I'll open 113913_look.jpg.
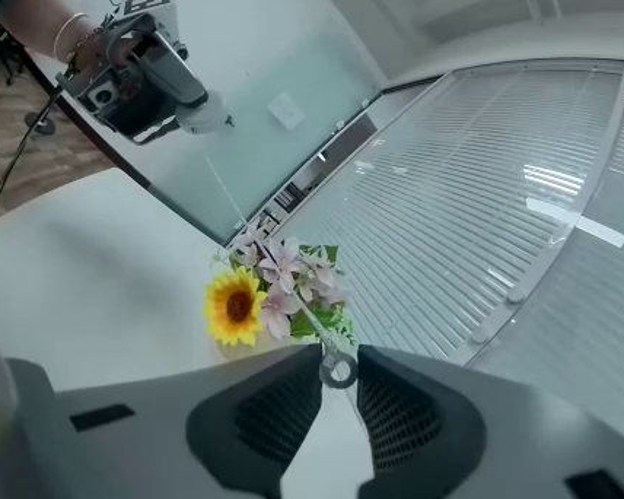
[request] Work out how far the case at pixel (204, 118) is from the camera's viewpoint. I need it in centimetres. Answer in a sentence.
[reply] Looking through the camera, the case at pixel (204, 118) is about 24.6 cm away.
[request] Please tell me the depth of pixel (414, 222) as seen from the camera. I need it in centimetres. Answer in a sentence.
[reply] The depth of pixel (414, 222) is 64.2 cm.
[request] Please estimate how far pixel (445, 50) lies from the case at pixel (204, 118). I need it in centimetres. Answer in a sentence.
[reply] From pixel (445, 50) to the case at pixel (204, 118) it is 240.8 cm.
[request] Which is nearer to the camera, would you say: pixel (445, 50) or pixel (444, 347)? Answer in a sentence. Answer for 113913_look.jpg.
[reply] Of pixel (445, 50) and pixel (444, 347), nearest the camera position is pixel (444, 347).
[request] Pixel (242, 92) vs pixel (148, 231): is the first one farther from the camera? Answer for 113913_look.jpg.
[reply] yes
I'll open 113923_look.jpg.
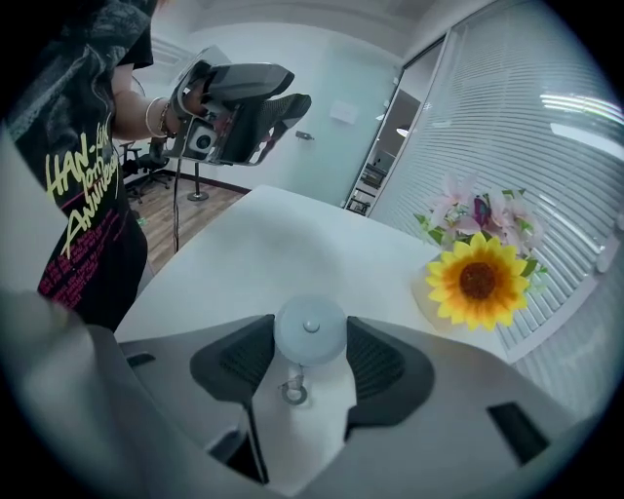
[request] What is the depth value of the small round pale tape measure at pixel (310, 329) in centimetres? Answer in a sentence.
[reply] Measured from the camera, the small round pale tape measure at pixel (310, 329) is 8.1 cm away.
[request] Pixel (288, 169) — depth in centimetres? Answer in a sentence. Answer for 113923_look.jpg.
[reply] The distance from the camera to pixel (288, 169) comes out to 177.5 cm.
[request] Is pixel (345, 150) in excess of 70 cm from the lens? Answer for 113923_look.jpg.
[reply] yes
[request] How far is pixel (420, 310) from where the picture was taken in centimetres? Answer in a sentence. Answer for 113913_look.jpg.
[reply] Seen from the camera, pixel (420, 310) lies at a depth of 46.0 cm.
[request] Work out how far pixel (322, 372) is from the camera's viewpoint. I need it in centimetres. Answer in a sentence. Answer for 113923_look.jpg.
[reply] Along the camera's viewing axis, pixel (322, 372) is 9.0 cm out.
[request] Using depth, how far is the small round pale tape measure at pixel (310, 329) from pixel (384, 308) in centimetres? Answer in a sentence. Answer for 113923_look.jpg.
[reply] A straight line from the small round pale tape measure at pixel (310, 329) to pixel (384, 308) would be 12.0 cm long.
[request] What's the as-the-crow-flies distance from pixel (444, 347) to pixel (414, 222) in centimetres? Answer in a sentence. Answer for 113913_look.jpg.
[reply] Pixel (414, 222) lies at a distance from pixel (444, 347) of about 40.2 cm.
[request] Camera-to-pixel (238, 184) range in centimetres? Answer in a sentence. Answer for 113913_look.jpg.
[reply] Along the camera's viewing axis, pixel (238, 184) is 195.1 cm out.
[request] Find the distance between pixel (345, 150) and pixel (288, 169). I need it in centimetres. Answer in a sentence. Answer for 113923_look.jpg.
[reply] The 3D distance between pixel (345, 150) and pixel (288, 169) comes to 75.4 cm.
